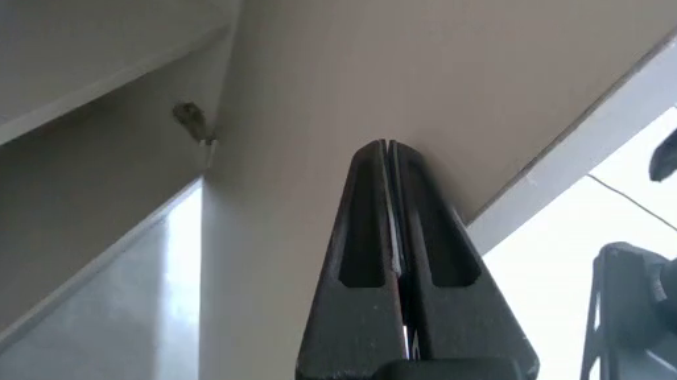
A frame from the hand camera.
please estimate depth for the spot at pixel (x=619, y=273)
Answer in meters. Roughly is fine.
0.41

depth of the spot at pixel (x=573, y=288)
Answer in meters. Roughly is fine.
0.92

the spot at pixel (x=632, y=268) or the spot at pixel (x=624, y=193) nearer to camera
spot at pixel (x=632, y=268)

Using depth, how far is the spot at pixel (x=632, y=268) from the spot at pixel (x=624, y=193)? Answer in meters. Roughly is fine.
0.89

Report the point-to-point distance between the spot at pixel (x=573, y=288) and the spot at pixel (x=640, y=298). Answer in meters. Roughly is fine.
0.59

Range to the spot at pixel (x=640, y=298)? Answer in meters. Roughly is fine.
0.39

